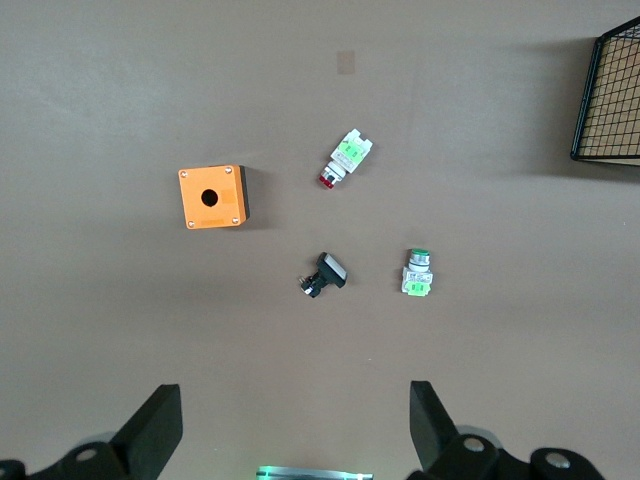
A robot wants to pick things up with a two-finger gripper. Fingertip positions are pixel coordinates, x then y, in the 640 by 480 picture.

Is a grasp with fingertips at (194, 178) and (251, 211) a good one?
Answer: No

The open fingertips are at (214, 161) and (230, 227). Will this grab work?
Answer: Yes

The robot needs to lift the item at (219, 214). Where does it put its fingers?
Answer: [[211, 161], [223, 228]]

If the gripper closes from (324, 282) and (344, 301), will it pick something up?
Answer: No

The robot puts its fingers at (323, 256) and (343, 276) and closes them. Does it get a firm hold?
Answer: No

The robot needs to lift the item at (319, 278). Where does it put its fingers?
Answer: [[309, 253], [346, 290]]

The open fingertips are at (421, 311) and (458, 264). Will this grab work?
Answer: No

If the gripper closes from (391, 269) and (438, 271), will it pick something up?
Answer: Yes

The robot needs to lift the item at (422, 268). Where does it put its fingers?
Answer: [[395, 268], [435, 271]]

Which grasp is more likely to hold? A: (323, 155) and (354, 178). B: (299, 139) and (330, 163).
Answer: A

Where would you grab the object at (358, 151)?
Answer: [[327, 147], [360, 173]]

